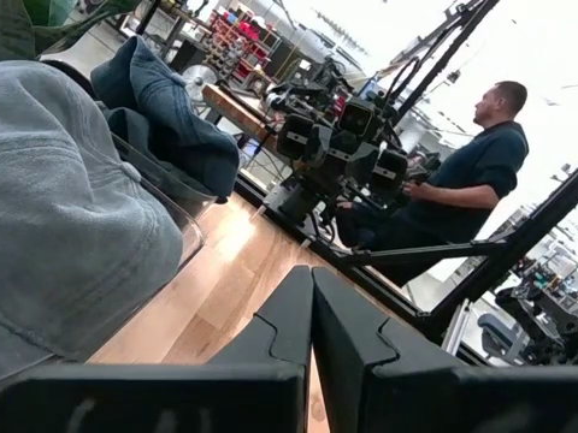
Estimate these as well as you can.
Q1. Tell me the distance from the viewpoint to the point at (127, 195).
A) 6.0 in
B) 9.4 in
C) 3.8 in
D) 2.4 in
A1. B) 9.4 in

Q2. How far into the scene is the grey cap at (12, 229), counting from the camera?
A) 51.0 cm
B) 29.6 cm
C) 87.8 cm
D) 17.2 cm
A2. D) 17.2 cm

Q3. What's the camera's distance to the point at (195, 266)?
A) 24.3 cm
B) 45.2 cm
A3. B) 45.2 cm

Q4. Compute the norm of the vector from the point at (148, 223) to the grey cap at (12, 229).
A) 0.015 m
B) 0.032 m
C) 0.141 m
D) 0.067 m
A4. D) 0.067 m

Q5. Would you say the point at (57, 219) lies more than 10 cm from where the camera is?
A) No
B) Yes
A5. B) Yes

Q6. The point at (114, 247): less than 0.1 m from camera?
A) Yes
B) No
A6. B) No

